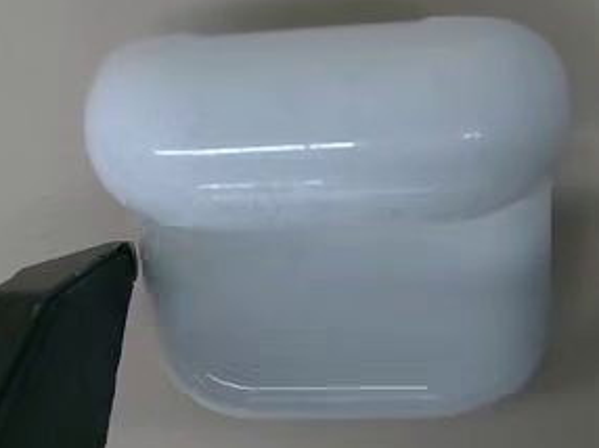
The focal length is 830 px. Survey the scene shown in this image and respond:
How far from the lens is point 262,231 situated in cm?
8.9

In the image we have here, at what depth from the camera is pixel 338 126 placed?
0.08 metres

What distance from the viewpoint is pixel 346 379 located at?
3.80 inches

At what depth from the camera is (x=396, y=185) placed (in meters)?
0.08

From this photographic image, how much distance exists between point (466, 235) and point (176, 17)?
0.05 m

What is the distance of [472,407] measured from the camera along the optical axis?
0.10 meters

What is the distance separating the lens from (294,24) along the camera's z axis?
0.338ft

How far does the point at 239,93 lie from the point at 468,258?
3.0cm

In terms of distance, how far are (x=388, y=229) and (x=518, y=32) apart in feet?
0.08

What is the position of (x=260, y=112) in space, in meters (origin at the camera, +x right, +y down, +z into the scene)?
(-0.004, -0.011, 0.082)

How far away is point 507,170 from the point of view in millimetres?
82

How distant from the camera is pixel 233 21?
0.342 feet

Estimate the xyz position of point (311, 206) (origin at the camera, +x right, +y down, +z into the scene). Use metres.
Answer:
(0.001, -0.002, 0.084)

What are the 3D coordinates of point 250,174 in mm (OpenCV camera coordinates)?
(-5, -5, 83)

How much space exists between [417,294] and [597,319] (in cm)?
2.9

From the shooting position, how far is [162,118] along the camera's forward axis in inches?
3.31

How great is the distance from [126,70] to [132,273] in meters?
0.03
